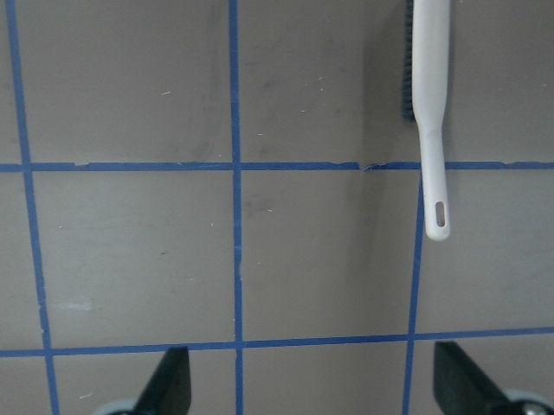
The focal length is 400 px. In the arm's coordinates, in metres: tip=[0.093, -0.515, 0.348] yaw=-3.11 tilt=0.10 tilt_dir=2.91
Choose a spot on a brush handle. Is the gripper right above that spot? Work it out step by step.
Brush handle: pixel (428, 47)
Going straight down, the gripper lands at: (263, 219)
Gap right in the image ≈ 0.179 m
Gap up in the image ≈ 0.189 m
Image right, in the arm's axes = (cos(yaw), sin(yaw)) = (cos(-3.11), sin(-3.11)) = (-1.000, -0.032)
Image up, in the arm's axes = (-sin(yaw), cos(yaw)) = (0.032, -1.000)
Move = gap right × image right + gap up × image up = 0.179 × (-1.000, -0.032) + 0.189 × (0.032, -1.000) = (-0.173, -0.195) m
New position = tip + move = (0.093, -0.515) + (-0.173, -0.195) = (-0.080, -0.710) m
Length of the move = √((-0.173)² + (-0.195)²) = 0.261 m
Lined up (within 0.02 m)? 0.261 ≥ 0.02, so no
